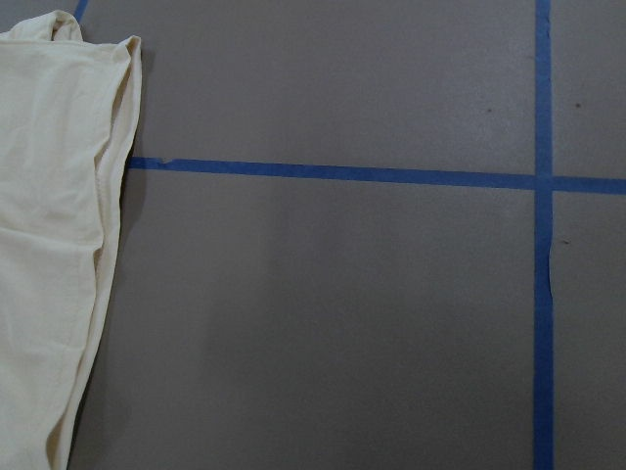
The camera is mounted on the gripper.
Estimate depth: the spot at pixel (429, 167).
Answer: approximately 29.8 cm
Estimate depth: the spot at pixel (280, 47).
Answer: approximately 35.8 cm
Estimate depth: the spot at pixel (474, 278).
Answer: approximately 26.7 cm
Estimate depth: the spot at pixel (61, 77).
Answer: approximately 38.1 cm
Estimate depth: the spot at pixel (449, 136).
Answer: approximately 30.2 cm
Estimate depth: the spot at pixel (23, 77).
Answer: approximately 38.8 cm
